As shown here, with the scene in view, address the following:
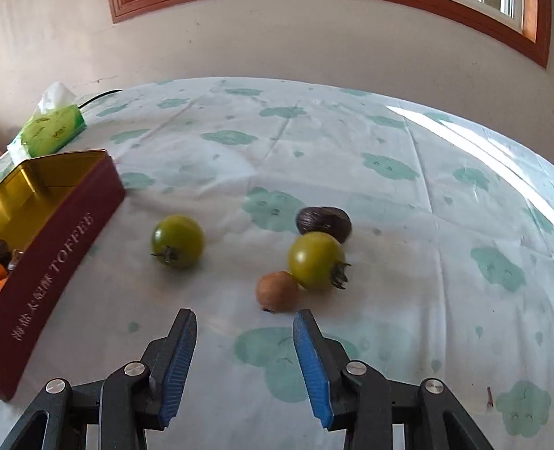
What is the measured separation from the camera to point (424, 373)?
0.13 m

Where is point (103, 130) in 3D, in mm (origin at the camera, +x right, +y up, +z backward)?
(-282, 165, -371)

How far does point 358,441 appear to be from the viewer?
46 millimetres

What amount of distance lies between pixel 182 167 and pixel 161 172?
23mm

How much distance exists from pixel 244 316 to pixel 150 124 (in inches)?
13.10

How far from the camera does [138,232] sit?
0.673 ft

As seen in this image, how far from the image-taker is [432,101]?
69.7cm

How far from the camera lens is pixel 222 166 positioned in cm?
26.5

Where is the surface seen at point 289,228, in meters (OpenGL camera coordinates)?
(0.010, -0.003, -0.208)

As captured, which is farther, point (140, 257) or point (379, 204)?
point (379, 204)

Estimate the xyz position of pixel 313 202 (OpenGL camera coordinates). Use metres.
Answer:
(0.031, 0.019, -0.228)

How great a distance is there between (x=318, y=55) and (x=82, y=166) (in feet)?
2.44

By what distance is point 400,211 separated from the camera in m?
0.22

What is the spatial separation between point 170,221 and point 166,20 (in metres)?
0.94

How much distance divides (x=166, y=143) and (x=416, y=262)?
29.7 centimetres

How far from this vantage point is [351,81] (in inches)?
29.26

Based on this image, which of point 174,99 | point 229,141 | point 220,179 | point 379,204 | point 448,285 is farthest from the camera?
point 174,99

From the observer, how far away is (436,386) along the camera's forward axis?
0.06 metres

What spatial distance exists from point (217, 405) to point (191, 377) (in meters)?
0.02

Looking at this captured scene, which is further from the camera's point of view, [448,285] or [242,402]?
[448,285]

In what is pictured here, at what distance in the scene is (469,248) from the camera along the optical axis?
19.5 cm

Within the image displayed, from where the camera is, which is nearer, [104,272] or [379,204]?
[104,272]

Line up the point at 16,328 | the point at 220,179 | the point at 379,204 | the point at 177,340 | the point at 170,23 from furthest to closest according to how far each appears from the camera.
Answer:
the point at 170,23
the point at 220,179
the point at 379,204
the point at 16,328
the point at 177,340
